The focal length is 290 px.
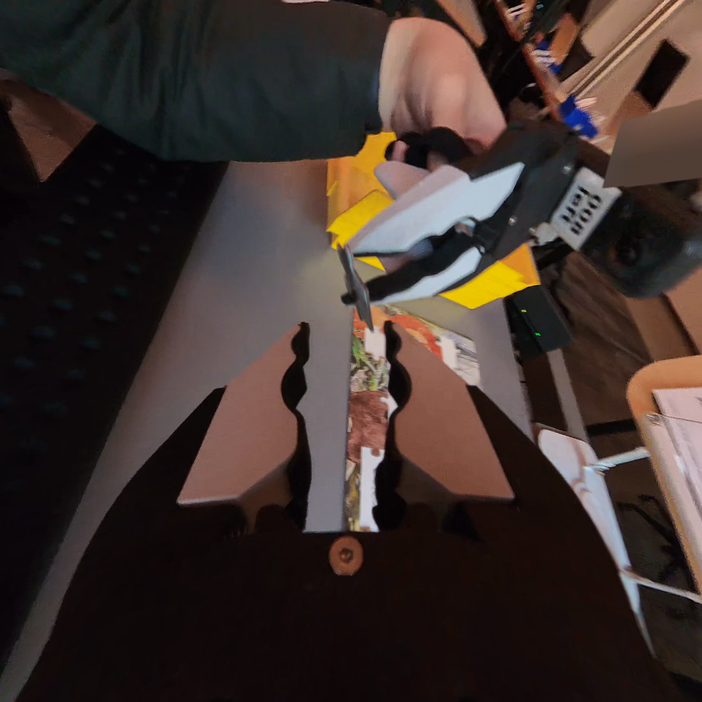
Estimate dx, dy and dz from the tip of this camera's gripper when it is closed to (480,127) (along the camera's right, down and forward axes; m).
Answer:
(0.082, -0.125, 0.029)

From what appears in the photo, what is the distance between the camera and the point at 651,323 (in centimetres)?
427.4

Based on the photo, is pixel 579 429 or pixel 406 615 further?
pixel 579 429

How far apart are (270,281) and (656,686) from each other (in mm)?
313

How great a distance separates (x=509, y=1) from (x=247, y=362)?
17.885ft

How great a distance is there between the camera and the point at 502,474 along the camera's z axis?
0.07m

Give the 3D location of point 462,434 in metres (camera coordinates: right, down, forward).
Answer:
(0.029, 0.022, 0.077)

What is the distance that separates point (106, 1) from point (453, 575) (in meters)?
0.34

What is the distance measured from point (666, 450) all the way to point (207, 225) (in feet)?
1.75

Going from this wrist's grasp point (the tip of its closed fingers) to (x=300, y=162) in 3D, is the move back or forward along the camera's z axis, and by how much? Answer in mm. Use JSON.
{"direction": "forward", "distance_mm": 246}

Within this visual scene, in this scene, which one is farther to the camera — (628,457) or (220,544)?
(628,457)

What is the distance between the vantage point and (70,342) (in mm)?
183

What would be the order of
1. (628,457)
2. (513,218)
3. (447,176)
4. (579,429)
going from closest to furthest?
(447,176)
(513,218)
(628,457)
(579,429)

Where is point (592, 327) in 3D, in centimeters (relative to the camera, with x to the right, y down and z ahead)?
(244.6, -23.5, 298.3)

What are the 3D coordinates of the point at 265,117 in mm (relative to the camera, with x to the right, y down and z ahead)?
(-66, -181, 228)

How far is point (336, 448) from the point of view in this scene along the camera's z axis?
270 mm

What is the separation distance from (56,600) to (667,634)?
9.373 ft

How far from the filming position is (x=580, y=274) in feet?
11.33

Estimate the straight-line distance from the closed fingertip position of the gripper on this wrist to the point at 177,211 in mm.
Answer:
211

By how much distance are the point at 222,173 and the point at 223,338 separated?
0.617 ft

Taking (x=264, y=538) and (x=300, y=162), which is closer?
(x=264, y=538)

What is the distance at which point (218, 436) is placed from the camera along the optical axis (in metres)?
0.08

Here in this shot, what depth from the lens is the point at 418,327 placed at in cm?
39.7

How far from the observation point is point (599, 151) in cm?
17.7

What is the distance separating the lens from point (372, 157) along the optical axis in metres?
0.45

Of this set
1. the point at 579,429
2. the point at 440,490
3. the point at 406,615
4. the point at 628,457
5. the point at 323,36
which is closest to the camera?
the point at 406,615

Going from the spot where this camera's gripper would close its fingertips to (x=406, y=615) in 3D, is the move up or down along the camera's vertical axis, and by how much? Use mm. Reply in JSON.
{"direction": "down", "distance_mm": 52}
